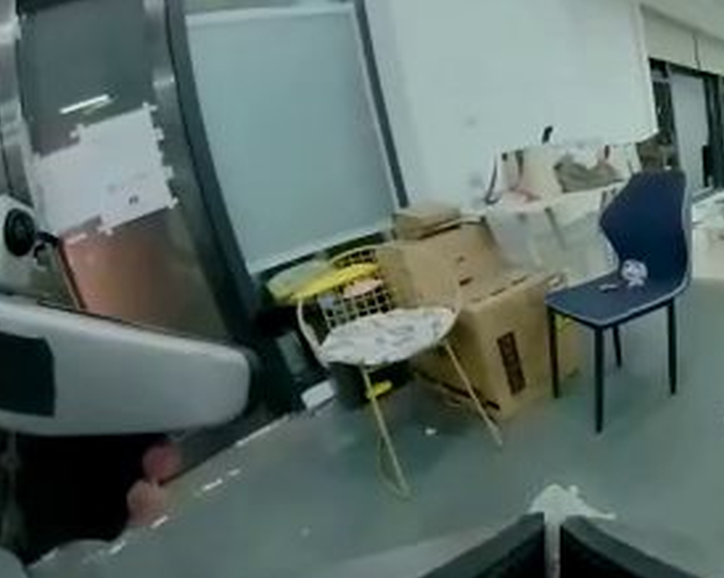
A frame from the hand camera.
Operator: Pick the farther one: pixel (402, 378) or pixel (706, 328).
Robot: Pixel (402, 378)
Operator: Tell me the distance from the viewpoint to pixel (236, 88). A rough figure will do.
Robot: 2.1 m
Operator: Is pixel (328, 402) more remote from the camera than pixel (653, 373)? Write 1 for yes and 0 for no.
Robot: 1
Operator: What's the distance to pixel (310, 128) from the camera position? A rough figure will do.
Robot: 2.3 m
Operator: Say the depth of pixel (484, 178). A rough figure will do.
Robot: 2.0 m
